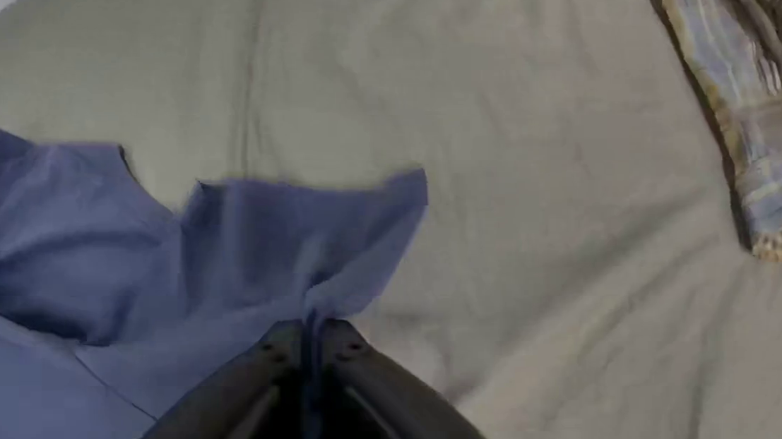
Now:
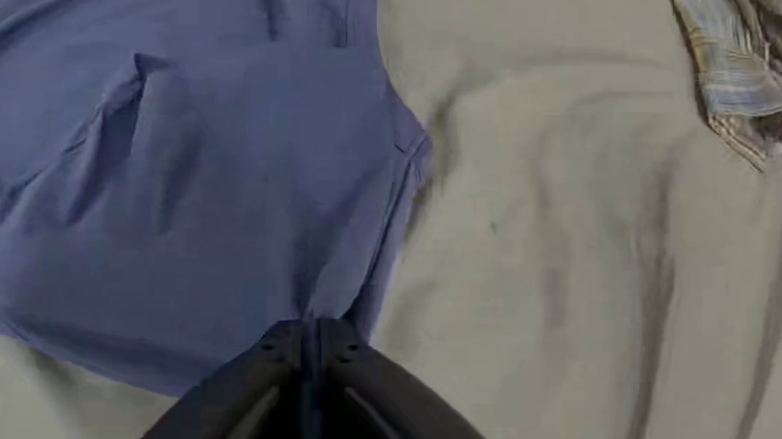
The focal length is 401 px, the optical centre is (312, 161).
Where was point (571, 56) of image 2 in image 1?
[578, 259]
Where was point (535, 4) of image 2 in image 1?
[521, 182]
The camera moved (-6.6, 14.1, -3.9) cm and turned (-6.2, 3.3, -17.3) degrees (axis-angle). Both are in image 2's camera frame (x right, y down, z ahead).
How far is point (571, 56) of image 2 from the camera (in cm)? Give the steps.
Match in image 1: (578, 259)
Lens distortion: too large to triangulate
Depth ≈ 23.1 cm
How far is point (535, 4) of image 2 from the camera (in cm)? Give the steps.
Match in image 1: (521, 182)
Lens distortion: too large to triangulate
Depth ≈ 25.9 cm
